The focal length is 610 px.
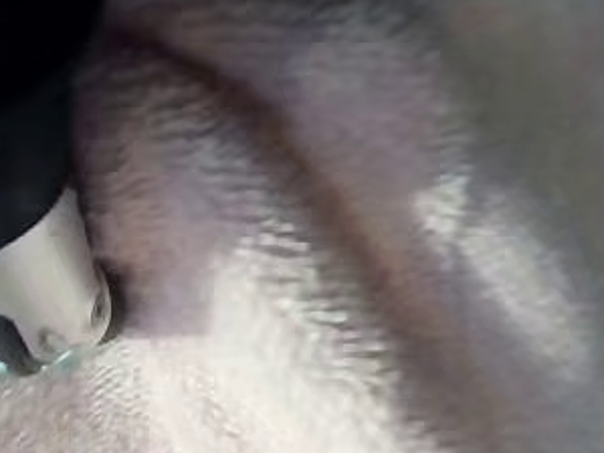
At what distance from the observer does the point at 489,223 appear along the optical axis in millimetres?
104

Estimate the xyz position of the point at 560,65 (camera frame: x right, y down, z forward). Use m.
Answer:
(0.048, -0.031, 0.127)

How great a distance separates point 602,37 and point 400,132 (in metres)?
0.063

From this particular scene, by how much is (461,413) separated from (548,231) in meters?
0.033

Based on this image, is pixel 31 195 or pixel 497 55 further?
pixel 497 55

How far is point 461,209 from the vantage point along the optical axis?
0.101 metres

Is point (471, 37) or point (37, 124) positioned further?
point (471, 37)

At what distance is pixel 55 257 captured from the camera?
73 mm

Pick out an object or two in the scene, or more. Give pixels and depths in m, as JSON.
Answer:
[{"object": "pink cloth", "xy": [445, 261], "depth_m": 0.100}]

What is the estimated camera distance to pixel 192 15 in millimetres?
80

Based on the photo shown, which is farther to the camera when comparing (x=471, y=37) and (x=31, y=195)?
(x=471, y=37)

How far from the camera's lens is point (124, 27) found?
78 mm

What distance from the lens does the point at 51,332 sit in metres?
0.079

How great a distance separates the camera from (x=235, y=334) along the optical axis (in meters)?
0.087

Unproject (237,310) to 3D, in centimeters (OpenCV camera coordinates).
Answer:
(-0.9, 1.1, 8.5)

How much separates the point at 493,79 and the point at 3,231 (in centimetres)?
8.8

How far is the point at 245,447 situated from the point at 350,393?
18 millimetres

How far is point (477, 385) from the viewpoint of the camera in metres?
0.104
